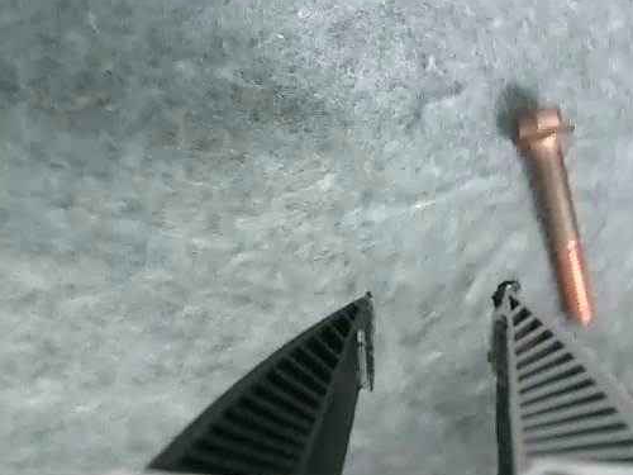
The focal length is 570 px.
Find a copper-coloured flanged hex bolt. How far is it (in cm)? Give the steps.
Location: (539, 129)
Edge pixels: (538, 111), (571, 316)
Size in pixels = √((571 - 538)² + (316 - 111)²) = 208 px
Actual size ≈ 7.2 cm
Depth = focal length × actual size / size in pixels = 570 × 7.2 / 208 = 19.7 cm
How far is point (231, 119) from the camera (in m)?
0.18
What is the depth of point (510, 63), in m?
0.20
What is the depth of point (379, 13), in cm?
19.2
